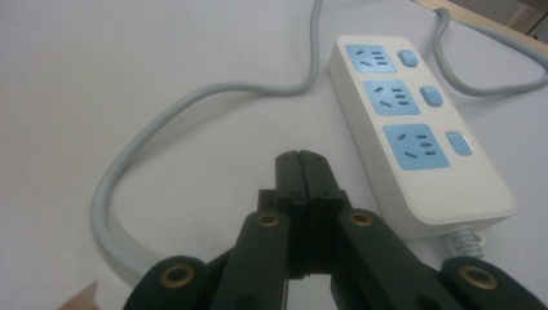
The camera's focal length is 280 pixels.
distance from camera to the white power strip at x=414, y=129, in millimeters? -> 180
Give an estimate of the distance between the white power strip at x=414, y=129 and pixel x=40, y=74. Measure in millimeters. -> 266
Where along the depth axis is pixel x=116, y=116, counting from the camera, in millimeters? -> 192
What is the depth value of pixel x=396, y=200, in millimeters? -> 161
